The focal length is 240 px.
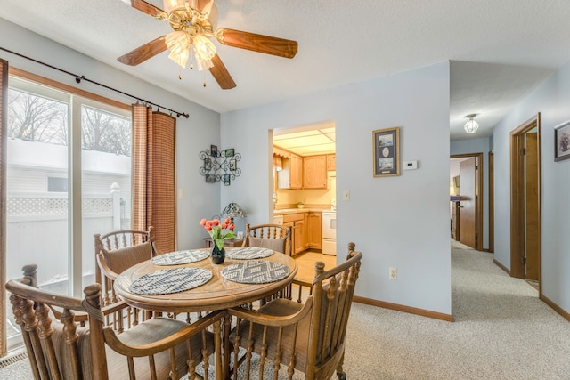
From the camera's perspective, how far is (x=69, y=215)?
82.0 inches

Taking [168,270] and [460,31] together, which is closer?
[168,270]

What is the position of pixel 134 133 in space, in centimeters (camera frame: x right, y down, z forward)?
(-154, -57, 248)

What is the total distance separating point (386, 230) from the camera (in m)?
2.53

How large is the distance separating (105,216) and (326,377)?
2.40 m

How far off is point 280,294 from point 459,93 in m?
3.16

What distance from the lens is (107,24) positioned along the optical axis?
1.77 meters

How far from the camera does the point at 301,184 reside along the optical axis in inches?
215

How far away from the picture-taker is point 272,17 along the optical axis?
1.68m

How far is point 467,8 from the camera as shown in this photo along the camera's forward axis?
63.6 inches

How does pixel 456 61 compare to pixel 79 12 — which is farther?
pixel 456 61

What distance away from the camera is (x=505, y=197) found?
12.2 feet

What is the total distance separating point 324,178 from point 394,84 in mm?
2905

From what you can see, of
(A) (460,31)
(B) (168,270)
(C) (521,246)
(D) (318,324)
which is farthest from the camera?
(C) (521,246)

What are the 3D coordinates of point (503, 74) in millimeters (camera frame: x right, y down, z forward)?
(2272, -1203, 2523)

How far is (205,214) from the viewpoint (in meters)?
3.39

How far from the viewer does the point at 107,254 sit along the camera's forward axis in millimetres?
1745

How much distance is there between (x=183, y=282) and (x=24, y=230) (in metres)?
1.64

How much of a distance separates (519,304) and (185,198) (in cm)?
395

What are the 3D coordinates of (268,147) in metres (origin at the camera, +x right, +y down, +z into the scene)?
(-0.22, -0.58, 3.27)

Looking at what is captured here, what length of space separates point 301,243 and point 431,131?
3.13m

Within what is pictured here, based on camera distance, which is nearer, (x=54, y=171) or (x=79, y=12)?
(x=79, y=12)

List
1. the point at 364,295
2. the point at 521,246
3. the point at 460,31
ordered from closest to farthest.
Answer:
the point at 460,31 < the point at 364,295 < the point at 521,246
